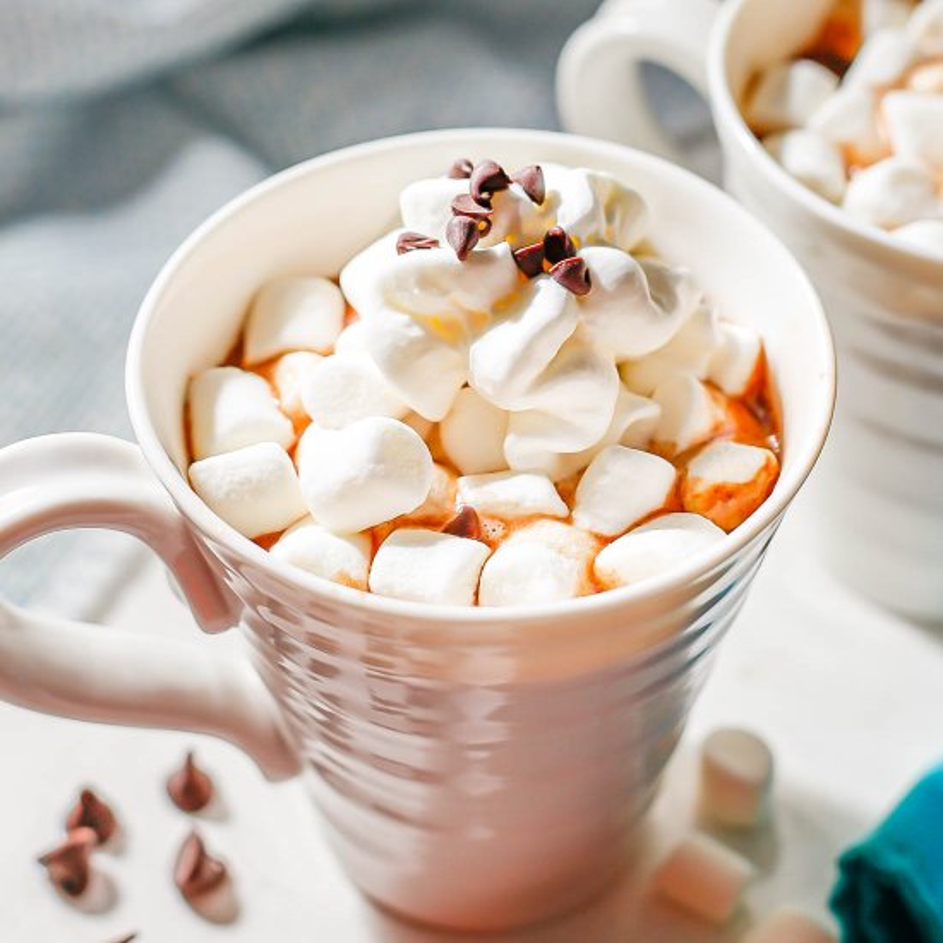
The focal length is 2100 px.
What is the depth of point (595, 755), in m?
0.28
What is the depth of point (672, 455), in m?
0.28
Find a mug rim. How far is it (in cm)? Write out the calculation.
Position in the image: (475, 611)
Endpoints: (126, 390), (825, 431)
Size in pixels = √((825 − 126)² + (431 − 390)²) = 700 px
Real size ≈ 8.5 cm
Depth = focal length × real size / size in pixels = 2100 × 8.5 / 700 = 25.5 cm
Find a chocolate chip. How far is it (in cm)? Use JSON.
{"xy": [198, 870], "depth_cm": 32.6}
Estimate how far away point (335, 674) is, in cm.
26.6
